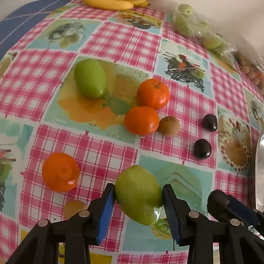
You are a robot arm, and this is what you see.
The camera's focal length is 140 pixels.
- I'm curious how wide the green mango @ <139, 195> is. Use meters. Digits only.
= 0.037
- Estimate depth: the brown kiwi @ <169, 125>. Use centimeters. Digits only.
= 15.6
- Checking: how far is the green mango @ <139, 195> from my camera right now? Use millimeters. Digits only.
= 102
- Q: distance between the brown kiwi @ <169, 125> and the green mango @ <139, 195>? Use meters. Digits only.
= 0.088
